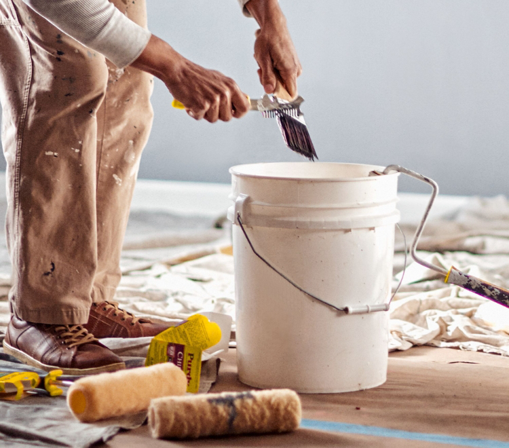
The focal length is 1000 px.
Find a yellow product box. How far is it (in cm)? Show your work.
Location: (185, 347)
Opposite edges: (146, 365), (215, 323)
Size in pixels = sqrt((215 - 146)**2 + (365 - 323)**2) = 81 px
Actual size ~ 13.6 cm
Distance from the camera = focal length * actual size / size in pixels = 1000 * 13.6 / 81 = 167.9 cm
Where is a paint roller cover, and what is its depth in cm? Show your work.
Location: (224, 413)
Opposite edges: (148, 419), (300, 409)
Size in pixels = sqrt((300 - 148)**2 + (419 - 409)**2) = 152 px
Actual size ~ 22.0 cm
Distance from the camera = focal length * actual size / size in pixels = 1000 * 22.0 / 152 = 144.7 cm
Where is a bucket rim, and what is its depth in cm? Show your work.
Location: (314, 179)
Opposite edges: (229, 170), (398, 172)
Size in pixels = sqrt((398 - 229)**2 + (172 - 170)**2) = 169 px
Actual size ~ 28.3 cm
Distance from the camera = focal length * actual size / size in pixels = 1000 * 28.3 / 169 = 167.5 cm
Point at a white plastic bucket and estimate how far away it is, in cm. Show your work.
Location: (319, 262)
Opposite edges: (311, 162), (311, 392)
Size in pixels = 392 - 162 = 230 px
Actual size ~ 37.4 cm
Distance from the camera = focal length * actual size / size in pixels = 1000 * 37.4 / 230 = 162.6 cm
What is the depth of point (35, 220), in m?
1.66
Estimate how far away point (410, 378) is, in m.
1.71
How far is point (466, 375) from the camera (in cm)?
171.8
